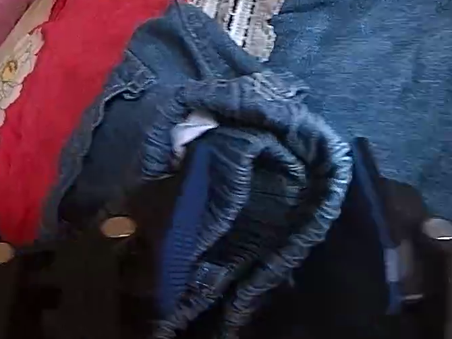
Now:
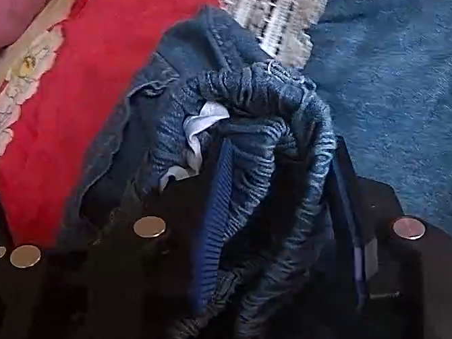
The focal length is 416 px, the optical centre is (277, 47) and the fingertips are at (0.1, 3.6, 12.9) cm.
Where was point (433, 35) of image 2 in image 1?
[395, 20]
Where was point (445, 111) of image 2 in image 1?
[410, 99]
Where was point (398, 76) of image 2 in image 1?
[361, 65]
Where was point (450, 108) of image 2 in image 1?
[414, 97]
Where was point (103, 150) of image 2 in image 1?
[74, 151]
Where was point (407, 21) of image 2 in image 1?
[369, 7]
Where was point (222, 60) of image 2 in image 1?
[200, 59]
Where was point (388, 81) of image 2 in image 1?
[351, 71]
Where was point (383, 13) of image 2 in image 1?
[344, 0]
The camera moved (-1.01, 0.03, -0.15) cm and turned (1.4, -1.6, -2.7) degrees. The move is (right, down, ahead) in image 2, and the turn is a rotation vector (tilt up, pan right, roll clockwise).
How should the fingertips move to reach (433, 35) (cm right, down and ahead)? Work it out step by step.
Match in image 1: (395, 20)
Lens distortion: too large to triangulate
Estimated depth: about 13.2 cm
Right of the camera: about 5.2 cm
Down from the camera: about -0.4 cm
Offset = (right, down, depth) - fingertips = (5.2, -0.4, 13.2) - (0.1, 3.6, 12.9) = (5.1, -4.0, 0.3) cm
Would the fingertips close on that exact spot? no
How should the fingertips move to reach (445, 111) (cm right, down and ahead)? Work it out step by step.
Match in image 1: (410, 99)
Lens distortion: too large to triangulate
Estimated depth: about 11.9 cm
Right of the camera: about 5.2 cm
Down from the camera: about 2.0 cm
Offset = (right, down, depth) - fingertips = (5.2, 2.0, 11.9) - (0.1, 3.6, 12.9) = (5.1, -1.6, -1.0) cm
Would the fingertips close on that exact spot? no
